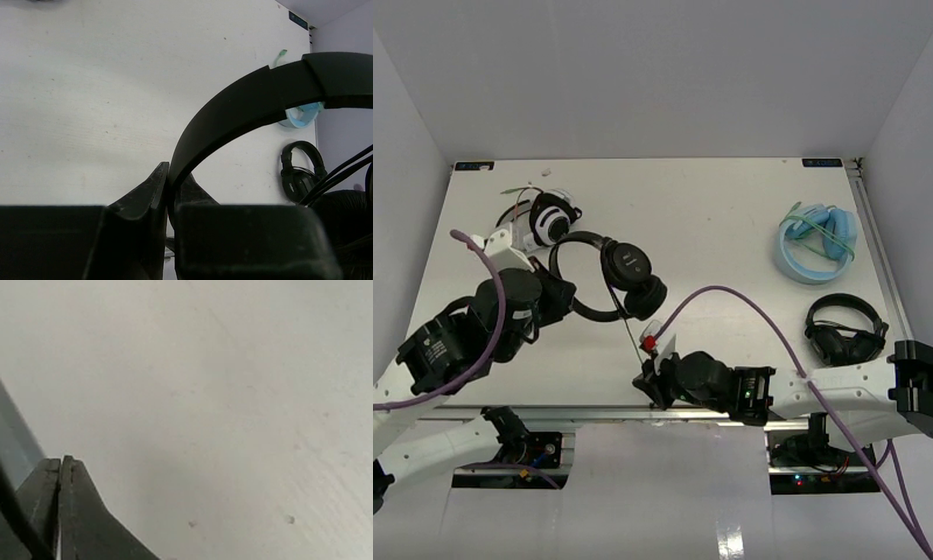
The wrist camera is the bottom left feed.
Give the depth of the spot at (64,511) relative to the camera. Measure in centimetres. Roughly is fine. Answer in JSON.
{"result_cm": 10}
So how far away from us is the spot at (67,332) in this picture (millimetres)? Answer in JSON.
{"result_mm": 250}
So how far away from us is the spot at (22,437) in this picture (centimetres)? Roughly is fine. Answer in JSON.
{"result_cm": 24}
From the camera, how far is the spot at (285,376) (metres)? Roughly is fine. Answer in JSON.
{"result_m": 0.24}
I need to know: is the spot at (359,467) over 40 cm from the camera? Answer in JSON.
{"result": false}
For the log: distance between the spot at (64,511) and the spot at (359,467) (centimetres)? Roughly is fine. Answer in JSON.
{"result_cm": 16}
